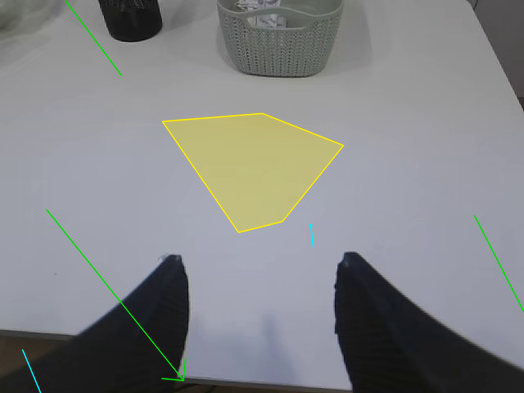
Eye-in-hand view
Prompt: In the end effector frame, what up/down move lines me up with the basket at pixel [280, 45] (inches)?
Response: up 0.9

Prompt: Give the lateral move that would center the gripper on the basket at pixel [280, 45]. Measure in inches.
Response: right 1.3

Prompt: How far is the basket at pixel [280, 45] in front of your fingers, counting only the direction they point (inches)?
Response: 15.7

